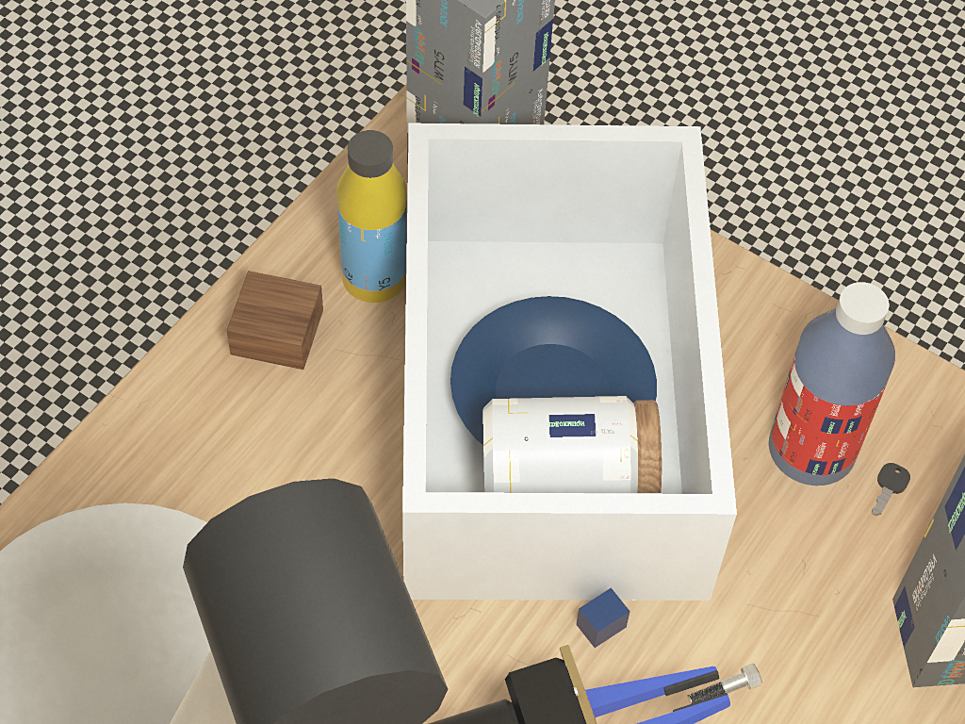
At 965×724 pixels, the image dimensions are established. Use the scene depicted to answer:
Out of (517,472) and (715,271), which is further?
(715,271)

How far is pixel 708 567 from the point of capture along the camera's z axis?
1.175 meters

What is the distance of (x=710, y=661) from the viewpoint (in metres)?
1.193

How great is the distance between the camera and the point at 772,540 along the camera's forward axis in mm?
1241

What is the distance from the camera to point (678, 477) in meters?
1.261

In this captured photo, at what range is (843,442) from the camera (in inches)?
47.91

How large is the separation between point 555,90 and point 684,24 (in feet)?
0.755

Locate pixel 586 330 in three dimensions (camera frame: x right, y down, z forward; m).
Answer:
(0.073, -0.022, 1.310)

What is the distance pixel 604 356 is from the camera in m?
1.303

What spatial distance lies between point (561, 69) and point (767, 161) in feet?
1.056

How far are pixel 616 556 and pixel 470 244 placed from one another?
303mm

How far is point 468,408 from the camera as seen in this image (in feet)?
4.160

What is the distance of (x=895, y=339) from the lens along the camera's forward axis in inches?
52.40

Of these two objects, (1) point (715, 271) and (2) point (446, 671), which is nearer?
(2) point (446, 671)

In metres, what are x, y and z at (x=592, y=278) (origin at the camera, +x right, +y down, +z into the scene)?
(0.080, -0.060, 1.348)

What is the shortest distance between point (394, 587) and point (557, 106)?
6.180ft
